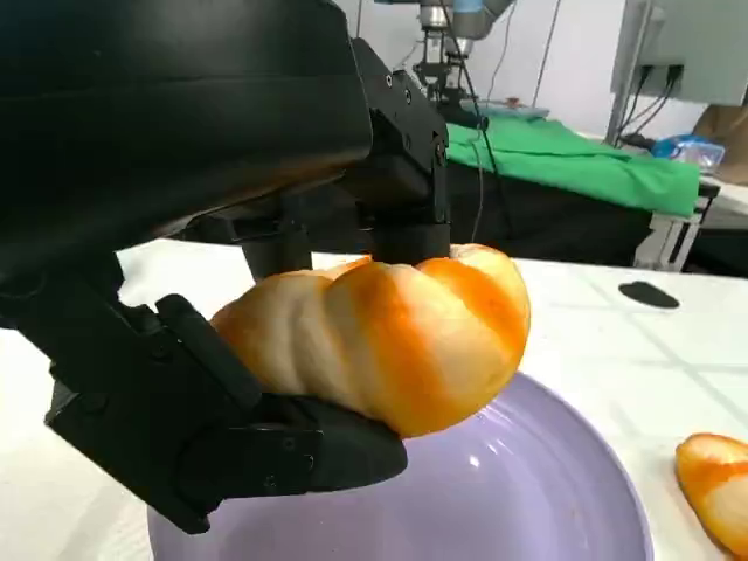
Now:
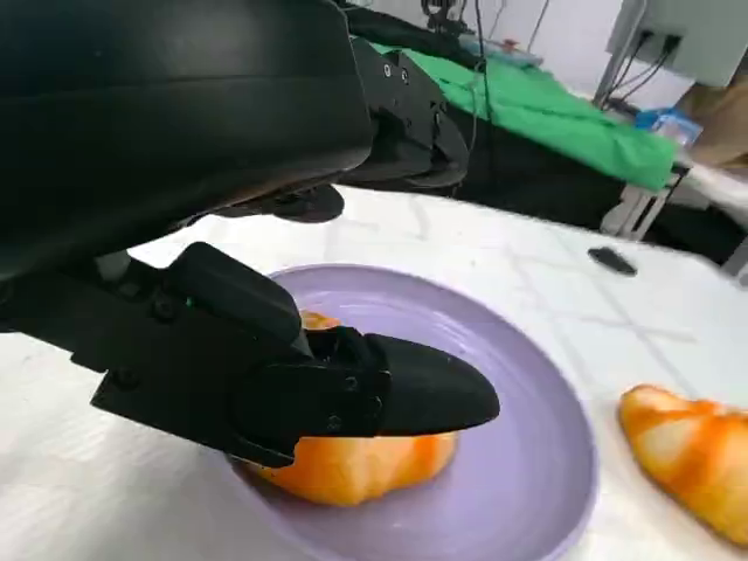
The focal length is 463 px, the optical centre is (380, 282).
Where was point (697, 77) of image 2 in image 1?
[710, 100]
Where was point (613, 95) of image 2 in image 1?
[624, 131]
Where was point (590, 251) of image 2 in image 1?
[623, 288]
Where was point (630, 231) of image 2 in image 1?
[668, 263]
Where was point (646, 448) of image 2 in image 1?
[715, 511]
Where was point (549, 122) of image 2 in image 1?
[558, 164]
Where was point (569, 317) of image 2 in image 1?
[604, 362]
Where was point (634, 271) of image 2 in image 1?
[675, 305]
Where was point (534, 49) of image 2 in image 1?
[539, 103]
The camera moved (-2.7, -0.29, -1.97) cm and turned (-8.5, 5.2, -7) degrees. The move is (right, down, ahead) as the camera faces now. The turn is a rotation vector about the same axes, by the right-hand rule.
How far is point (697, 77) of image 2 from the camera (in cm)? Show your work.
Match in image 1: (710, 100)
Lens distortion: small
With the camera's turn undone = (710, 100) rotated by (8.5, -5.2, 7) degrees = (692, 70)
Parallax in y = 70 - 77 = -7 px, too small to triangulate
Estimated depth ≈ 100.2 cm
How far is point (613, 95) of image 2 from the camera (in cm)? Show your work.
Match in image 1: (624, 131)
Lens distortion: small
With the camera's turn undone = (624, 131) rotated by (8.5, -5.2, 7) degrees = (605, 89)
Parallax in x = 605 - 613 = -8 px, too small to triangulate
Estimated depth ≈ 124.0 cm
